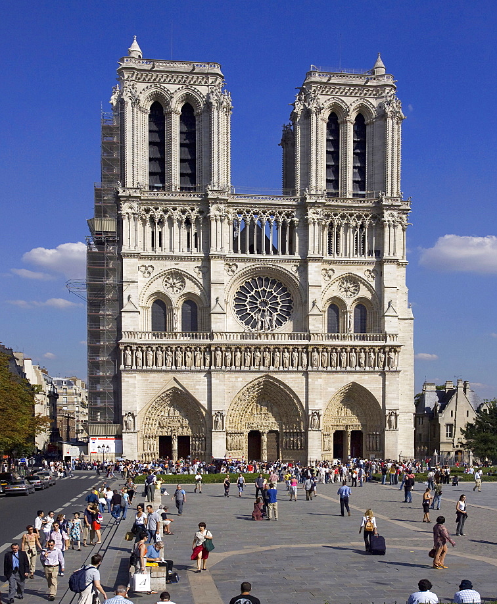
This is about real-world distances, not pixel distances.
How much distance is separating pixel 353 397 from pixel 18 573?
43906mm

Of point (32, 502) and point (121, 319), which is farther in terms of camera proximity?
point (121, 319)

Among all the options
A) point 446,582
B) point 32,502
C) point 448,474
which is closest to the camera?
point 446,582

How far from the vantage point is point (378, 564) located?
1859 centimetres

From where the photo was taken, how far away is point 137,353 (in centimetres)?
5395

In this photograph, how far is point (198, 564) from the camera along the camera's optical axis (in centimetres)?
1786

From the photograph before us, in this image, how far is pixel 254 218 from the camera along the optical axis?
5714 centimetres

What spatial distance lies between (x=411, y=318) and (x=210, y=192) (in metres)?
18.9

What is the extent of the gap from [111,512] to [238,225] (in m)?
32.3

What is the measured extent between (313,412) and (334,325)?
25.0 feet

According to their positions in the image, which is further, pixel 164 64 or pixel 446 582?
pixel 164 64

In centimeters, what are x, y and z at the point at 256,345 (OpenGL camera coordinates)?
(62, -328, -5498)

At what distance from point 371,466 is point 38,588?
122 ft

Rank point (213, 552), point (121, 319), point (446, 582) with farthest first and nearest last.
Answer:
1. point (121, 319)
2. point (213, 552)
3. point (446, 582)

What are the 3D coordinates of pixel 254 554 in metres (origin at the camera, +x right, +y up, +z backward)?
(0.15, -6.91, -20.00)

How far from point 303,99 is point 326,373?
869 inches

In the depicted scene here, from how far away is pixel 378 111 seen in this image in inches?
2322

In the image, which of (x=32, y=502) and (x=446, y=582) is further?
(x=32, y=502)

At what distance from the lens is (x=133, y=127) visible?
183 ft

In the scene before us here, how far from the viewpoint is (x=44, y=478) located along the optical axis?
1656 inches

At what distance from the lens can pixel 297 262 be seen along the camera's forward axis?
57.2m

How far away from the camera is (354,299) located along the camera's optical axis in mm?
57777

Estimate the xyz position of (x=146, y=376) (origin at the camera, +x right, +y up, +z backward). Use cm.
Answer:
(-755, -551, -5402)
